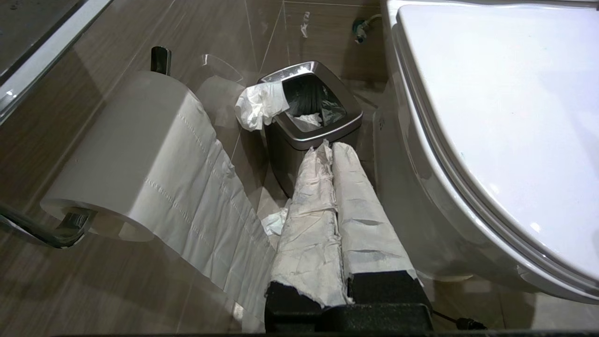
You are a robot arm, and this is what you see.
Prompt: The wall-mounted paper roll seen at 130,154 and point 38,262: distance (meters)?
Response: 0.113 meters

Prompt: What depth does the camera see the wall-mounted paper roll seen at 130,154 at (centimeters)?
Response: 17.5 centimeters

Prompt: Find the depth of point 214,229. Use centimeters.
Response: 25.6 centimeters

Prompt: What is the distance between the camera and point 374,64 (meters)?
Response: 1.068 meters

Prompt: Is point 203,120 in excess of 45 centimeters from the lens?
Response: no

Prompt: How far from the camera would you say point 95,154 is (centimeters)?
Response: 16.8 centimeters

